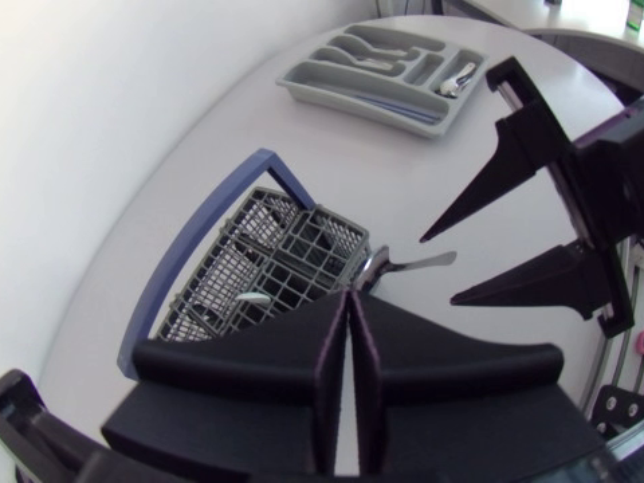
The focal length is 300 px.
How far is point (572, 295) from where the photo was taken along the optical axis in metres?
0.108

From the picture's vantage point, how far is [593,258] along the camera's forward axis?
10.0cm

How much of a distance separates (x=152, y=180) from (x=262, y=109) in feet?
0.998

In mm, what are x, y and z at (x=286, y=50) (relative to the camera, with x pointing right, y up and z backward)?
(-112, 539, -739)

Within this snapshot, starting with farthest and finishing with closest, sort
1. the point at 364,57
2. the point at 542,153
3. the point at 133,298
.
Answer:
the point at 364,57 > the point at 133,298 > the point at 542,153

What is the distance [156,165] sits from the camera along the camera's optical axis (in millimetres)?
647

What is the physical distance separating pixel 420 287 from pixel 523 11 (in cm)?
97.6

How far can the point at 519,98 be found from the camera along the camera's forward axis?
0.118 meters

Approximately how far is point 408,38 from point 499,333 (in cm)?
61.9

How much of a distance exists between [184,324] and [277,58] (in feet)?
2.412

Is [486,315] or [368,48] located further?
[368,48]

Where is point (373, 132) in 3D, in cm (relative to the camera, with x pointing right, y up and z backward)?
(8.6, 18.5, -48.7)

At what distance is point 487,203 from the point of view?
5.17 inches

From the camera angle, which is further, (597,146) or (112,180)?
(112,180)

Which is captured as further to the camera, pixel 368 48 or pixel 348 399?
pixel 368 48

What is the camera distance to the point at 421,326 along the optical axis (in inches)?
2.51

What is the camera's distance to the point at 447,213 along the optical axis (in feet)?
0.488

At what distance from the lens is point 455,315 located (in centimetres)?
32.1

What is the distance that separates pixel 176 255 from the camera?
188 mm

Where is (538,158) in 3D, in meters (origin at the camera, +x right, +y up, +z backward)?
(0.098, 0.036, -0.109)

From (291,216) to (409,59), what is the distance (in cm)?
46.2

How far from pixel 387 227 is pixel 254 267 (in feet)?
0.633

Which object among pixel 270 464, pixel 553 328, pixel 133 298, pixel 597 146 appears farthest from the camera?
pixel 133 298
